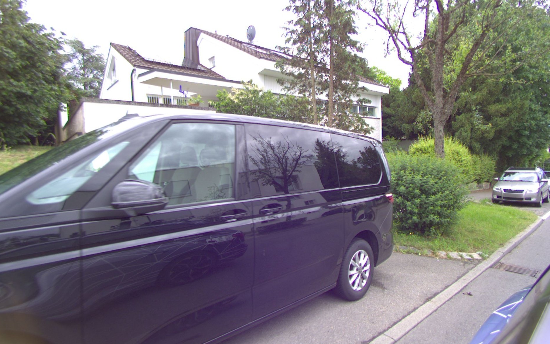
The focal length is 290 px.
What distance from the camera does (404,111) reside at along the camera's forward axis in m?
21.2

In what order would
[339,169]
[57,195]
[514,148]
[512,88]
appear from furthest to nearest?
[514,148] > [512,88] > [339,169] > [57,195]

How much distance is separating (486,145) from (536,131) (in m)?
4.40

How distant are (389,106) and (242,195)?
26.2 m

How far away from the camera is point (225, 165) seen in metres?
2.14

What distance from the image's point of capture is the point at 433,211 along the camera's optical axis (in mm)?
5428

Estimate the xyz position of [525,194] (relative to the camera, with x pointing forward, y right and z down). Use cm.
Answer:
(1197, 1010, 87)

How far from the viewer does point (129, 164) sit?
5.27ft

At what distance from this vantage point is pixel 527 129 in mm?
20343

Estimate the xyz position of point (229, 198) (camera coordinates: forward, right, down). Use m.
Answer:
(3.50, -0.55, 0.31)

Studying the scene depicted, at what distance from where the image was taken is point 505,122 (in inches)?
677

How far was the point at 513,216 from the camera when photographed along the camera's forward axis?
7.84 meters

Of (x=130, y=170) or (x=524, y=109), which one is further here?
(x=524, y=109)

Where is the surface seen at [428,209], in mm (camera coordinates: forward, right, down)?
(5361, 2783, 658)

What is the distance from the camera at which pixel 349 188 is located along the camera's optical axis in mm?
3154

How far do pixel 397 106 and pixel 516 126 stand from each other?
7.32 m

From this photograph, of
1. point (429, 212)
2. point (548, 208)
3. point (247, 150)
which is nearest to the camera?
point (247, 150)

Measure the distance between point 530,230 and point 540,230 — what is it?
0.81 metres

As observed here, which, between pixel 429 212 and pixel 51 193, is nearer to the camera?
pixel 51 193

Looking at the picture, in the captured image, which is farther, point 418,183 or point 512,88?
point 512,88

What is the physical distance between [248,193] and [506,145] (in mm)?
25890

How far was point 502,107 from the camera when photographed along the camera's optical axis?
57.7ft

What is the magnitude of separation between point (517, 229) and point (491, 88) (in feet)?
52.1
